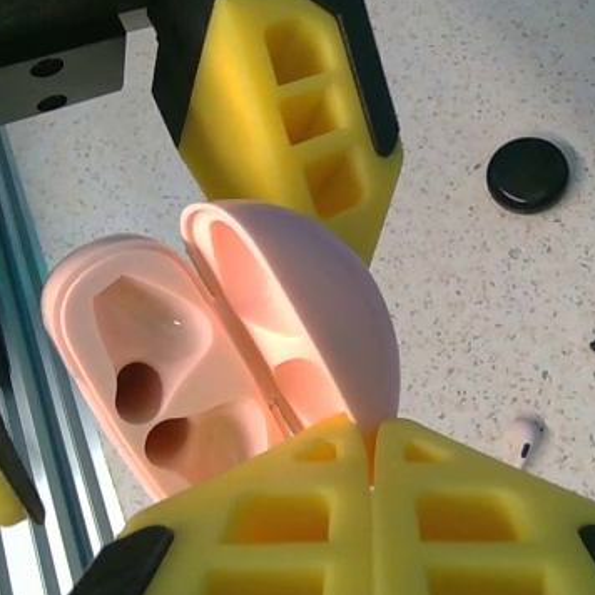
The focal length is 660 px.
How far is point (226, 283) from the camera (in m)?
0.098
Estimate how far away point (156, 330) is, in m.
0.097
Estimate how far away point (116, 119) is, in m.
0.524
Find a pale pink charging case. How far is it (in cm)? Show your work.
Location: (203, 361)
Edges: (79, 384), (376, 285)
Size in pixels = sqrt((376 - 79)**2 + (384 - 285)**2) = 313 px
Real size ~ 4.5 cm
Distance from the camera = focal length * real size / size in pixels = 660 * 4.5 / 313 = 9.5 cm
